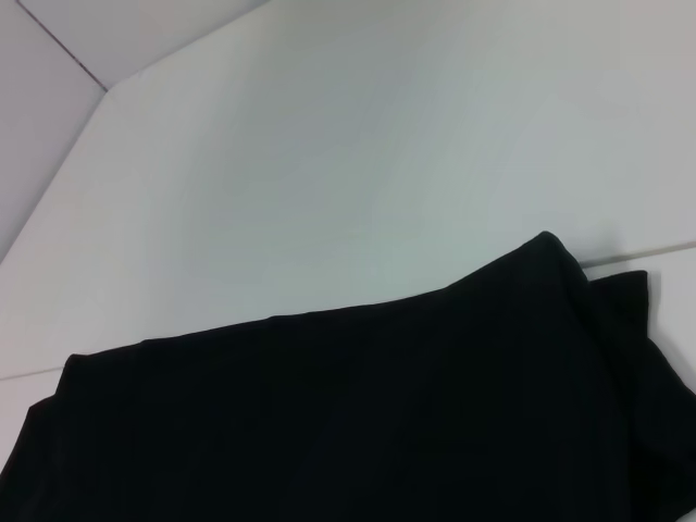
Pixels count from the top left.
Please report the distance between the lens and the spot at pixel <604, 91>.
47.2 cm.

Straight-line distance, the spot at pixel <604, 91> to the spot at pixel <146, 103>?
74.1 cm.

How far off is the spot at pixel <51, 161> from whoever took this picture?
105.2 cm.

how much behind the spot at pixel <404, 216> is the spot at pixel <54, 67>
57.0 cm.

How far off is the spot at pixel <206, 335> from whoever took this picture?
55.6 cm.

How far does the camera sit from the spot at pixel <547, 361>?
35.7 cm.

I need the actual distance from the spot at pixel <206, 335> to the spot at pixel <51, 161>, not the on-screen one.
64.9 cm.

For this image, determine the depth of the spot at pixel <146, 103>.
101.1 cm.

